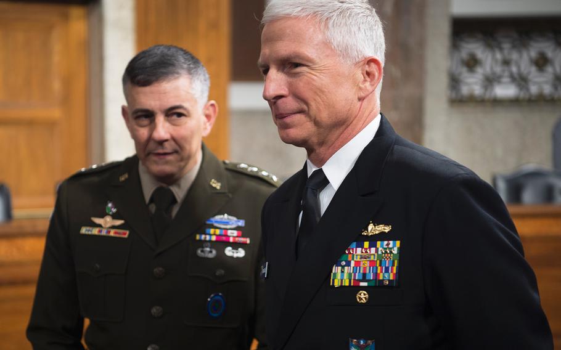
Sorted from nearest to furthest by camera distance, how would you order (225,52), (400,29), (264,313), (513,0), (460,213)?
(460,213)
(264,313)
(400,29)
(225,52)
(513,0)

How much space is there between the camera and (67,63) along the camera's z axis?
5.64 m

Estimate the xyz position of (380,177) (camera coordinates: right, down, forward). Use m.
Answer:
(0.18, 0.00, 1.25)

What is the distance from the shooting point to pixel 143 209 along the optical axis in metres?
1.91

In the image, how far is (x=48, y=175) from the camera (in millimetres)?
5680

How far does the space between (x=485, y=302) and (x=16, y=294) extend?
2.36 m

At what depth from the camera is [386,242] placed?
3.94 feet

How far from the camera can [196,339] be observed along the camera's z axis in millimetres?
1812

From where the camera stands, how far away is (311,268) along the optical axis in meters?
1.24

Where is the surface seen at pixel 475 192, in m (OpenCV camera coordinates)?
(0.31, 0.03, 1.14)

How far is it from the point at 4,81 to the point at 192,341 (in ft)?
14.4

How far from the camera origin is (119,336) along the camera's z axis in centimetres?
182

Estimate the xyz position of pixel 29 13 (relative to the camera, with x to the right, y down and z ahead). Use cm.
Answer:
(-198, -128, 562)

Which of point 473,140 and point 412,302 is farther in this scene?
point 473,140

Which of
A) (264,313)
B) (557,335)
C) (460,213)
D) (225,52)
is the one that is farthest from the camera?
(225,52)

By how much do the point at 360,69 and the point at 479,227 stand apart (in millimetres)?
356

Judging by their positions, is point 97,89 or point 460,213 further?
point 97,89

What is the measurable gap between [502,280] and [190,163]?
1.02m

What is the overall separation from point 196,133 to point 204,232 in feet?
0.88

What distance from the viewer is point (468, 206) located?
112 centimetres

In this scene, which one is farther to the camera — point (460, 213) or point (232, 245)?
point (232, 245)

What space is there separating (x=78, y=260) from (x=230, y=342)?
1.54 ft

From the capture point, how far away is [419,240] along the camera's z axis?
1.16 m
